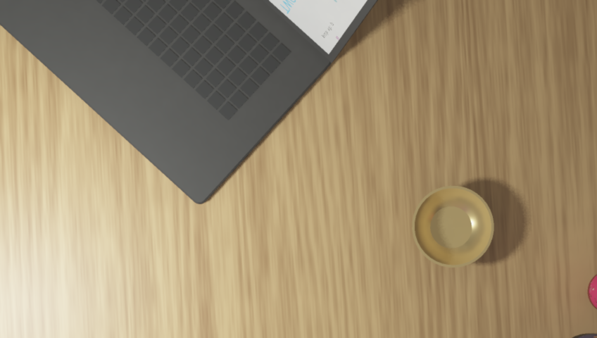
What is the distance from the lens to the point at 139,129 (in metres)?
2.173

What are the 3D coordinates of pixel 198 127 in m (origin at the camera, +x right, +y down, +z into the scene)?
(-0.120, -0.049, 2.173)

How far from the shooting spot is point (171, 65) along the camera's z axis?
2.177 m

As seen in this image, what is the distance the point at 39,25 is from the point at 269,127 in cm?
30.3

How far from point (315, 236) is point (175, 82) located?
250 millimetres

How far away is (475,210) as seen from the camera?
2.165 metres

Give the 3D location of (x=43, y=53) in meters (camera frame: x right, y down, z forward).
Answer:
(-0.306, -0.139, 2.180)

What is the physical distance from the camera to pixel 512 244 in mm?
2173

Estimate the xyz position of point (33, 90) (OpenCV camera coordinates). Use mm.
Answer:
(-319, -95, 2189)

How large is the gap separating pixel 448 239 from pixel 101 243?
0.416 meters

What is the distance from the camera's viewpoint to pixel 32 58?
219.2cm

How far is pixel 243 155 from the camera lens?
2170mm

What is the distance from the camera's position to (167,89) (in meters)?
2.176

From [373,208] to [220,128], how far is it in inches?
8.15

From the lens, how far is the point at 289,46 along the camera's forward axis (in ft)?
7.149

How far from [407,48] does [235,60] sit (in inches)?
8.17

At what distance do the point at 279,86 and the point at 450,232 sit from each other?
26.9cm

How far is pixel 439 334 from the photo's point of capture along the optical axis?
216.7cm
